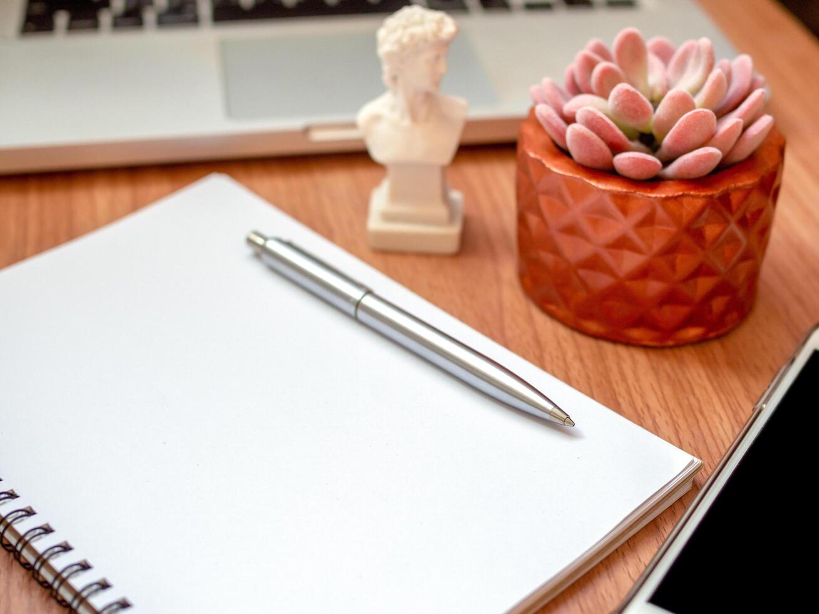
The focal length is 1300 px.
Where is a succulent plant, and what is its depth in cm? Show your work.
Pixel: (655, 108)
Opposite edges: (534, 101), (771, 118)
Span in the image = √((771 − 534)² + (118 − 101)²) = 238 px
Physical span ≈ 7.5 cm
Depth = focal length × physical span ÷ span in the image = 1300 × 7.5 ÷ 238 = 41.0 cm
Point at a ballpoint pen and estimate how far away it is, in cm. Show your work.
Pixel: (404, 327)
Opposite edges: (247, 238), (573, 425)
Span in the image = √((573 − 247)² + (425 − 238)²) = 376 px
Physical span ≈ 12.3 cm
Depth = focal length × physical span ÷ span in the image = 1300 × 12.3 ÷ 376 = 42.5 cm
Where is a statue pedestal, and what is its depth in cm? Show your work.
Pixel: (415, 219)
Opposite edges: (368, 217), (463, 222)
Span in the image = √((463 − 368)² + (222 − 217)²) = 95 px
Physical span ≈ 3.5 cm
Depth = focal length × physical span ÷ span in the image = 1300 × 3.5 ÷ 95 = 47.9 cm
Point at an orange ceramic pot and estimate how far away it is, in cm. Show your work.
Pixel: (642, 243)
Opposite edges: (519, 235), (762, 253)
Span in the image = √((762 − 519)² + (253 − 235)²) = 244 px
Physical span ≈ 7.9 cm
Depth = focal length × physical span ÷ span in the image = 1300 × 7.9 ÷ 244 = 42.1 cm
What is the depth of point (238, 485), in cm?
38.1
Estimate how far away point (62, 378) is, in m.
0.415
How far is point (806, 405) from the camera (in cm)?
39.2
